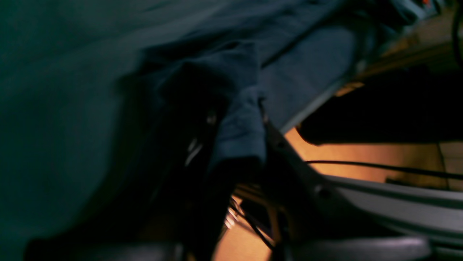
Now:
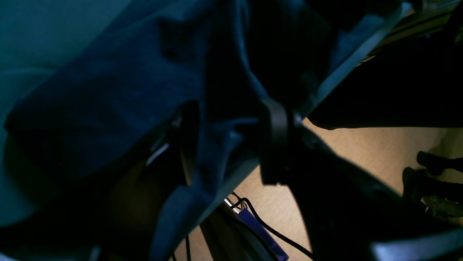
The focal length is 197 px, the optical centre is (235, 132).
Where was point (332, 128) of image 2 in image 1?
[319, 144]
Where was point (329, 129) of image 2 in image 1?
[316, 145]
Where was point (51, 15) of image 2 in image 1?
out of view
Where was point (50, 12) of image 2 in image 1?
out of view
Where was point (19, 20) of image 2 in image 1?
out of view
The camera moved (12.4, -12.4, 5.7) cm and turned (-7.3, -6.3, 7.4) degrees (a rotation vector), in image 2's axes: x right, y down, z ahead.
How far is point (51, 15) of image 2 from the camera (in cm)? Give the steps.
Same point in image 1: out of view, so can't triangulate
Estimated depth ≈ 14.4 cm
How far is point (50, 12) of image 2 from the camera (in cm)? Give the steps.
Same point in image 1: out of view, so can't triangulate
Estimated depth ≈ 14.4 cm
